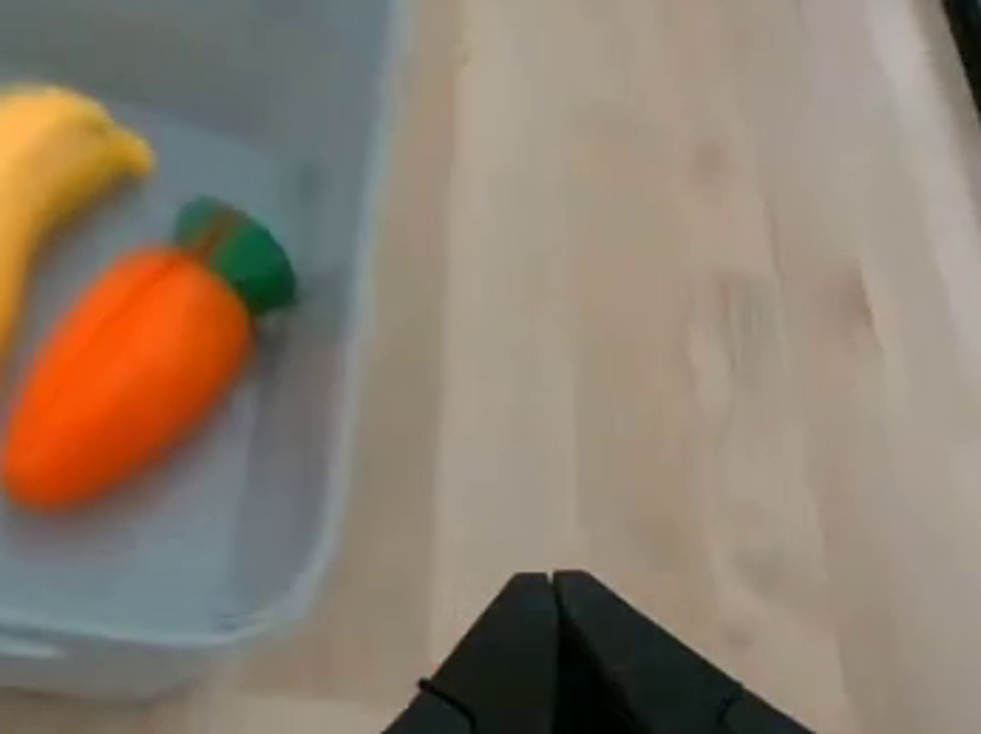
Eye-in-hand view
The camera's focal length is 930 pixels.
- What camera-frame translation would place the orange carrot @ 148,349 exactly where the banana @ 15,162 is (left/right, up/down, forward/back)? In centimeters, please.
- 3.8 centimetres left / 4.8 centimetres up / 1.4 centimetres forward
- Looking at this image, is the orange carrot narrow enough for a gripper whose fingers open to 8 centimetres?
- yes
